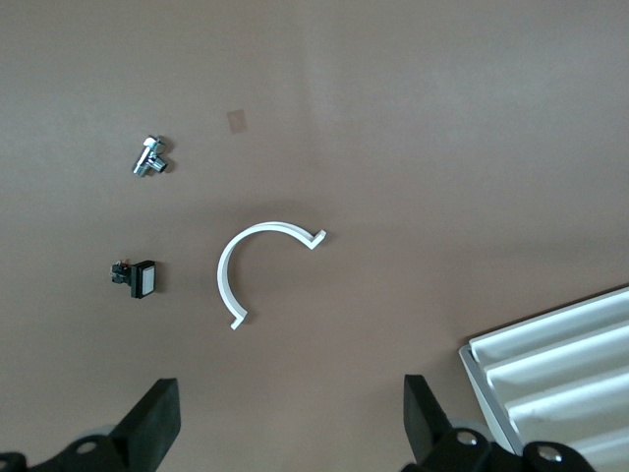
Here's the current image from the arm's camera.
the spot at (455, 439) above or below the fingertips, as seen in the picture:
below
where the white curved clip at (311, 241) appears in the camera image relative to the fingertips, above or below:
above
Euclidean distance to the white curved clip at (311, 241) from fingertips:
0.368 m
